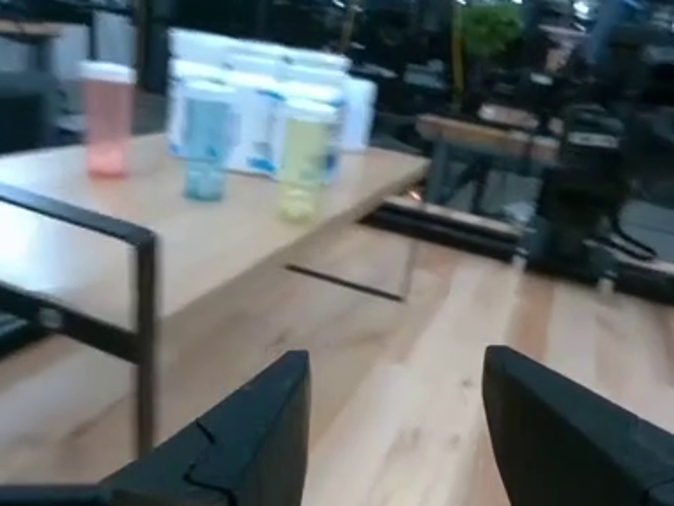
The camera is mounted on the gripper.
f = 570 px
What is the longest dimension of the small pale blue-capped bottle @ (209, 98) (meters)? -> 0.064
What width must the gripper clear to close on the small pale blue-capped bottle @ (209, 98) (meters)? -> 0.029
